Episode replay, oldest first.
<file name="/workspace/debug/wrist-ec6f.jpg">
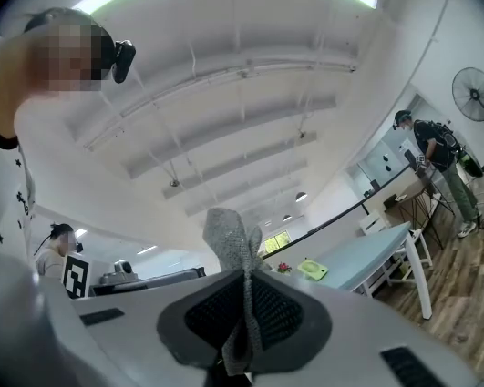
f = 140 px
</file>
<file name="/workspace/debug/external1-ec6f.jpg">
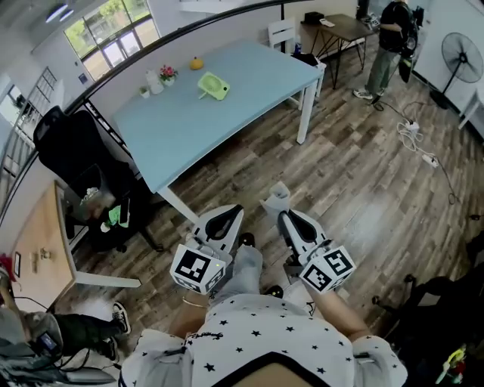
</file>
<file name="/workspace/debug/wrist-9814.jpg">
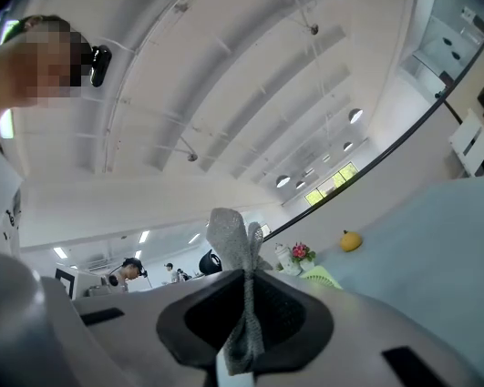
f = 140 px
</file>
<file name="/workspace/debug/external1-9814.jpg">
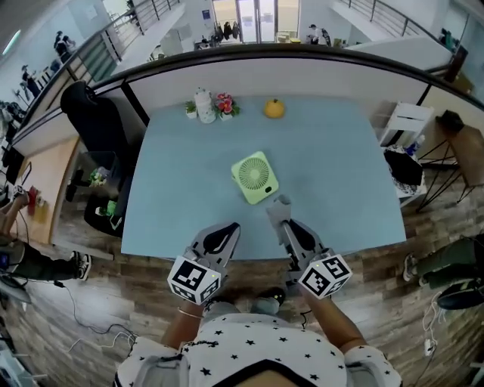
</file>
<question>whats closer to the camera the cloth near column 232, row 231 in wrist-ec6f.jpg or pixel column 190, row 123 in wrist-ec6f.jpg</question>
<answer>That's the cloth near column 232, row 231 in wrist-ec6f.jpg.</answer>
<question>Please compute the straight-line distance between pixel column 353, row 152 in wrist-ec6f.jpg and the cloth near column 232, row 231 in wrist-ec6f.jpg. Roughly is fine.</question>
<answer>Estimated: 4.9 meters.</answer>
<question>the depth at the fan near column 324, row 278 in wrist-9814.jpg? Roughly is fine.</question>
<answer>0.3 meters.</answer>
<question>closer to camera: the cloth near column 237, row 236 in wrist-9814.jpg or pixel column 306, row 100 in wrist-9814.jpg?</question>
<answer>The cloth near column 237, row 236 in wrist-9814.jpg sits closer.</answer>
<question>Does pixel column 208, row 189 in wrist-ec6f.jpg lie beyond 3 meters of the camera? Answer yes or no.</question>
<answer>Yes.</answer>
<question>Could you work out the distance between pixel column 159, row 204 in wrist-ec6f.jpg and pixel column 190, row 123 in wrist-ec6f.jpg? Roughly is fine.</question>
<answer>About 2.6 meters.</answer>
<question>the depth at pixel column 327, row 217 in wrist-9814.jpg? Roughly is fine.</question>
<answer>Somewhere near 0.7 meters.</answer>
